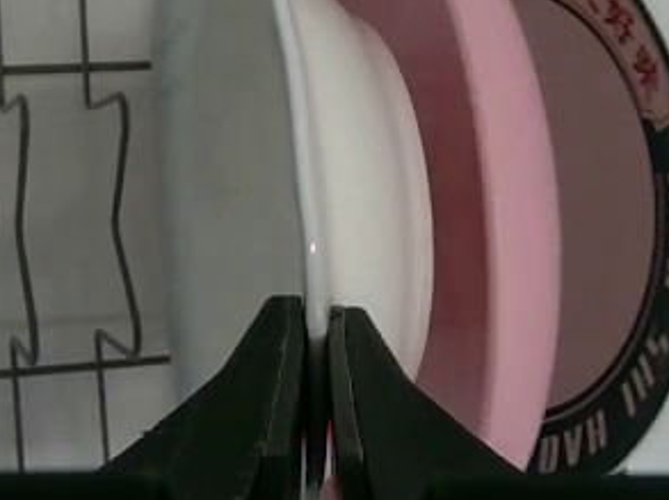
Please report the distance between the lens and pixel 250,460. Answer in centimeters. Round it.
8 centimeters
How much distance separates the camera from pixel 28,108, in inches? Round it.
13 inches
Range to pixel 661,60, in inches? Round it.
8 inches
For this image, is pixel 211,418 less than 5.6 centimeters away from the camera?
No
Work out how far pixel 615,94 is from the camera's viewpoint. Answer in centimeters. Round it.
23 centimeters
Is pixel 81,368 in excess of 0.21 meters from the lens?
Yes
